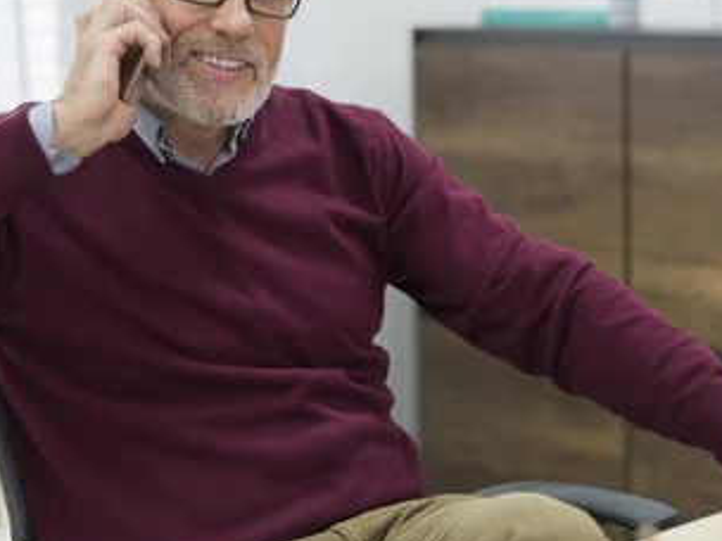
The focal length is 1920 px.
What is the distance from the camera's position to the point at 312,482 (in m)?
2.08

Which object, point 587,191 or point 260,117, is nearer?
point 260,117

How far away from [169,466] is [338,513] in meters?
0.19

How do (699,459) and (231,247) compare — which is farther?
(699,459)

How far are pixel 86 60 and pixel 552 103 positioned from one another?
1856 millimetres

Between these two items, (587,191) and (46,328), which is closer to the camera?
(46,328)

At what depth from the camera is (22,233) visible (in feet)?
6.56

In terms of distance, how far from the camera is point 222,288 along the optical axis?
209 centimetres

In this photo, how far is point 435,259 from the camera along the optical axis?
230cm

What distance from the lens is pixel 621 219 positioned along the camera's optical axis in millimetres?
3601

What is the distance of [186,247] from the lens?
2082mm

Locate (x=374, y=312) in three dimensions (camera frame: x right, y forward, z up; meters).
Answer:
(0.02, 2.24, -0.05)

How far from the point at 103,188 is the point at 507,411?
77.1 inches

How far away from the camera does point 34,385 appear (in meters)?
2.04

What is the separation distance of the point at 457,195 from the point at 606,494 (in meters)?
0.43

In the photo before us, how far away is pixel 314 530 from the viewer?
6.72ft

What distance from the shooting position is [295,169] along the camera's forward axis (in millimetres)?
2223

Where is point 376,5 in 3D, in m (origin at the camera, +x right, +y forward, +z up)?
(0.03, 4.20, 0.58)

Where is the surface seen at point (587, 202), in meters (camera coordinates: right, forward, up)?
(0.43, 3.65, 0.13)

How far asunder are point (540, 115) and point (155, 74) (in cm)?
170

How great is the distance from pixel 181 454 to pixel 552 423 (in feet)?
6.16
